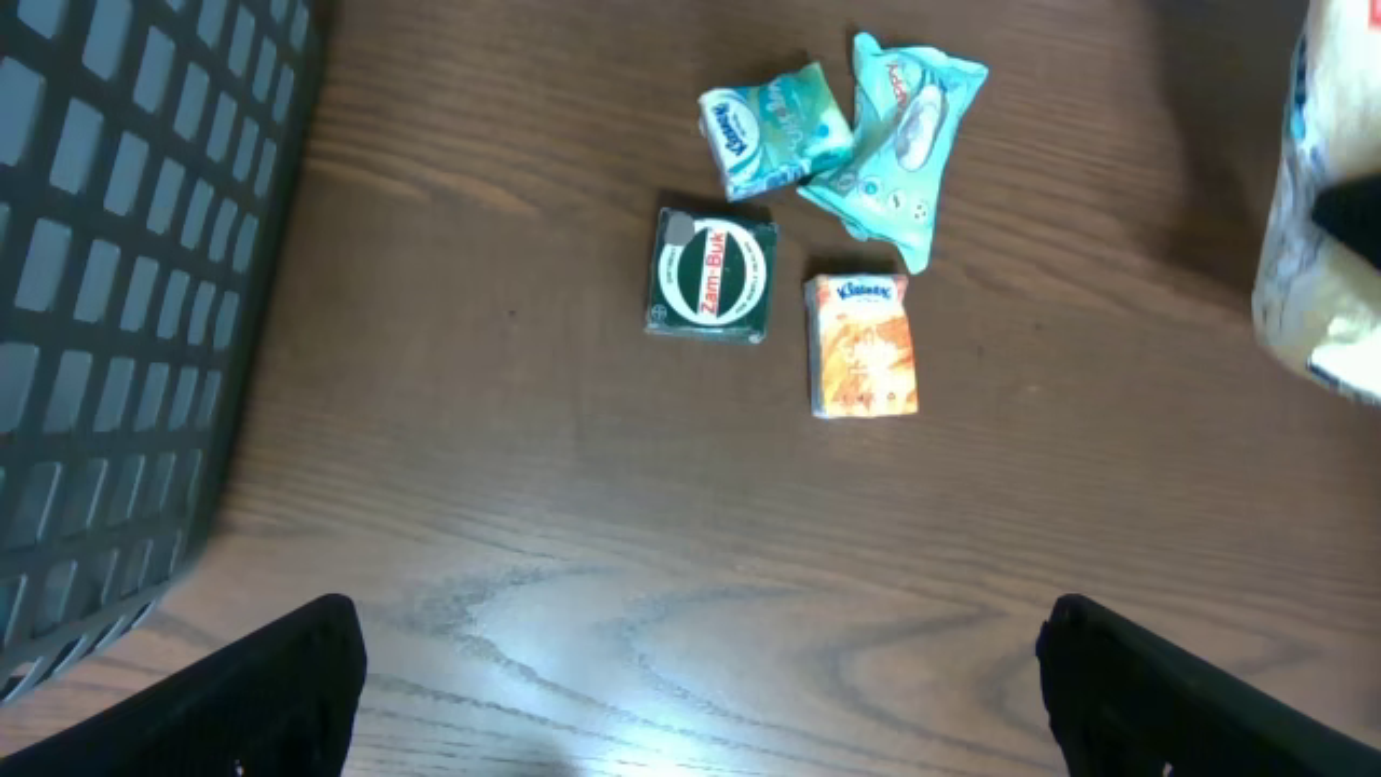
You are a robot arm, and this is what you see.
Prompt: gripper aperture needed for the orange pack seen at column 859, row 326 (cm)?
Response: 5.1 centimetres

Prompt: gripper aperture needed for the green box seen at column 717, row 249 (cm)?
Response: 6.0 centimetres

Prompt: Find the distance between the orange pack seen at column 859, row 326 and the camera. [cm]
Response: 35.7 centimetres

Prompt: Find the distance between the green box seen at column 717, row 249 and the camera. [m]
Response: 0.362 metres

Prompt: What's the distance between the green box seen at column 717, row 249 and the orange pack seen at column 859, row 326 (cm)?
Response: 8.3 centimetres

